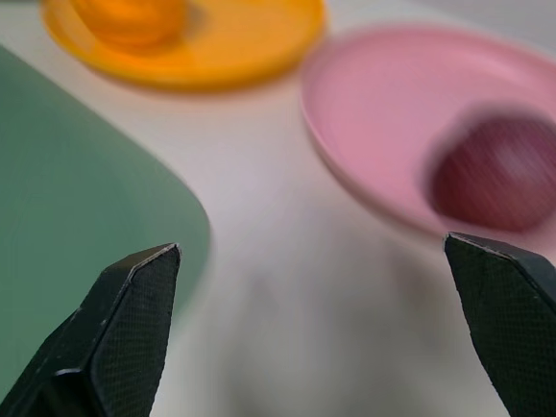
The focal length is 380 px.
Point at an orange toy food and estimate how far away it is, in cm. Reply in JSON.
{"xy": [130, 16], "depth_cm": 24.9}
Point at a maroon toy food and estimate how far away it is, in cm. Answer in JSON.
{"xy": [504, 173], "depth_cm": 15.7}
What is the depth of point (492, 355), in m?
0.081
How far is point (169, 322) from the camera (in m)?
0.093
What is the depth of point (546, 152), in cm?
15.7
